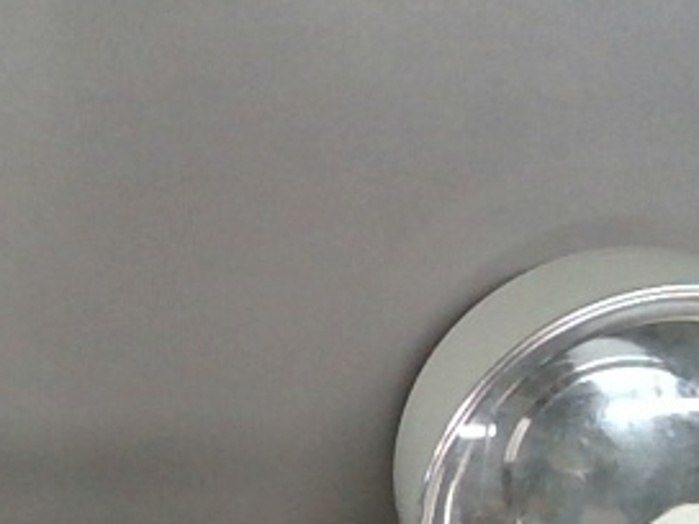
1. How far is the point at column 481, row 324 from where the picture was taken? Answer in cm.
51.0 centimeters
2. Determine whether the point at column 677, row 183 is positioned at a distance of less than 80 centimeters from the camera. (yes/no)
yes
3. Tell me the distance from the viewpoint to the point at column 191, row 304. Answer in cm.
56.7 centimeters
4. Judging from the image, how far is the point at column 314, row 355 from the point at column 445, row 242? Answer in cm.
9.8 centimeters
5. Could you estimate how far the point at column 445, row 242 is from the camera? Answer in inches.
22.3 inches
